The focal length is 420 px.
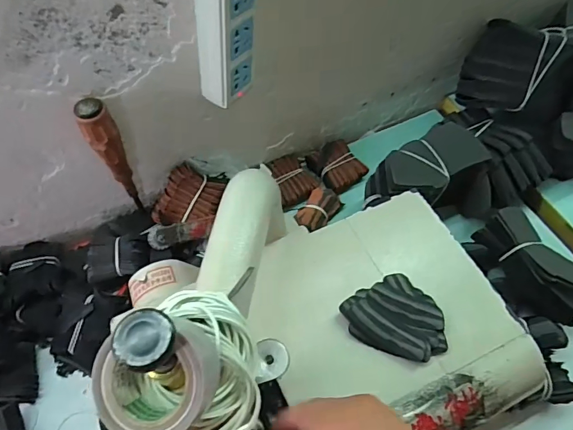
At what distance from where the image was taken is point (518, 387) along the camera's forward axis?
372mm

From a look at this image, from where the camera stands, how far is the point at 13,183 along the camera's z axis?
44.9cm

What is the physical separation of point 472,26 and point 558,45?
0.119 metres

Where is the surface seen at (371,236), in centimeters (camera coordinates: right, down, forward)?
(8.7, 2.2, 43.3)

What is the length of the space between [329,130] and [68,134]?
0.352 m

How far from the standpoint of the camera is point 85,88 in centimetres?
40.2

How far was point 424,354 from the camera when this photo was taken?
0.362 metres

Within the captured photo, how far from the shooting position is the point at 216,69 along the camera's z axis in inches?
15.69

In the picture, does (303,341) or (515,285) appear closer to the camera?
(303,341)

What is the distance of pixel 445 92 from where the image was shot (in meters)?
0.684

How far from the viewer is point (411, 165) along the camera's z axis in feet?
1.718

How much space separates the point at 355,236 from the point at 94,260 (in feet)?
1.051

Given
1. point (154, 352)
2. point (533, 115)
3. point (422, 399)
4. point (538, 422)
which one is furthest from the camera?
point (533, 115)

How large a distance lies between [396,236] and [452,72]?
360 millimetres

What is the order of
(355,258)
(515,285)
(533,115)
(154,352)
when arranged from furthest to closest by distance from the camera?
(533,115)
(515,285)
(355,258)
(154,352)

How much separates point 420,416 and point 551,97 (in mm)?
473

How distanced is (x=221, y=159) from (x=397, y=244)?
0.262 m

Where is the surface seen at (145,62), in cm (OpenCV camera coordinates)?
(-13.8, -14.9, 40.9)

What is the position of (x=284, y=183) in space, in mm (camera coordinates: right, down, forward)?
(-2, -45, 607)

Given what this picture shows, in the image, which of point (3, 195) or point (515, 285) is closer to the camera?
point (3, 195)

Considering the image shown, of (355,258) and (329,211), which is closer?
(355,258)

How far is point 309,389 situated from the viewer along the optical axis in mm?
360

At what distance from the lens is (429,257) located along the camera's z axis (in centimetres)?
41.9
